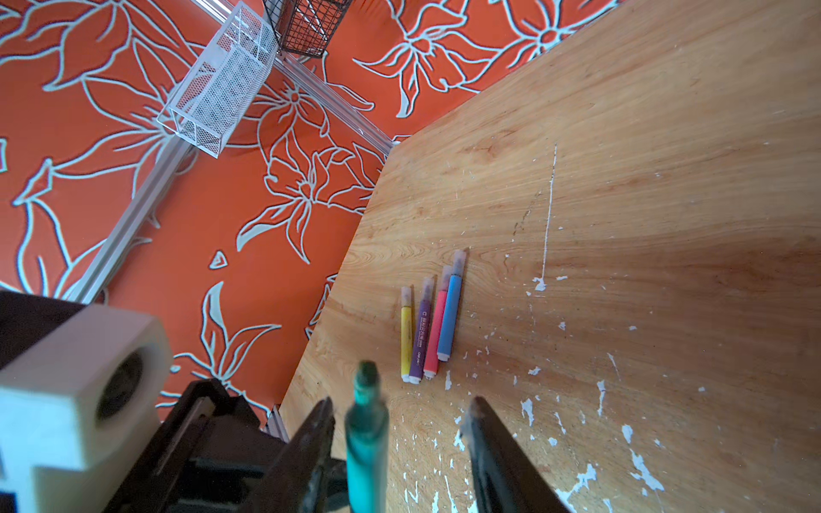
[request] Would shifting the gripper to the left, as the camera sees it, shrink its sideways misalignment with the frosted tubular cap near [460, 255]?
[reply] no
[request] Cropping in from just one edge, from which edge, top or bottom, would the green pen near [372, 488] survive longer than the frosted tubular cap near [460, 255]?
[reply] top
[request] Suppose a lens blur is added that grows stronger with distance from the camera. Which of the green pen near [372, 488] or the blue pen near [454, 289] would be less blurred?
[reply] the green pen
